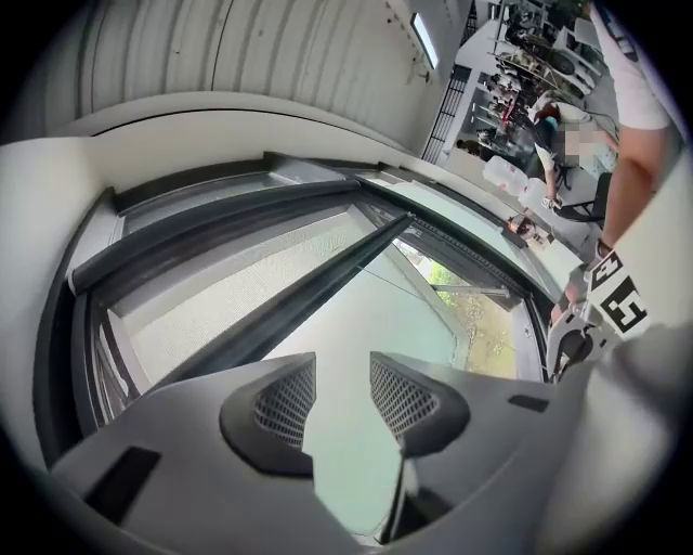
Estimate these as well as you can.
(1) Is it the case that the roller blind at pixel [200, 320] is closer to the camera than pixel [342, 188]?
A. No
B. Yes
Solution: B
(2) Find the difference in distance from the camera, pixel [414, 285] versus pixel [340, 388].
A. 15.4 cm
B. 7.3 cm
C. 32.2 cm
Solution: C
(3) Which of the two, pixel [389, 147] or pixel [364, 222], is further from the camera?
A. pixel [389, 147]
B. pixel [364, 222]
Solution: A
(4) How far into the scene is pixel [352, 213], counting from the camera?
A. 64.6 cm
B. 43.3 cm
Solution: A
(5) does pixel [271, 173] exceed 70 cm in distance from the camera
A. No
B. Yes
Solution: B
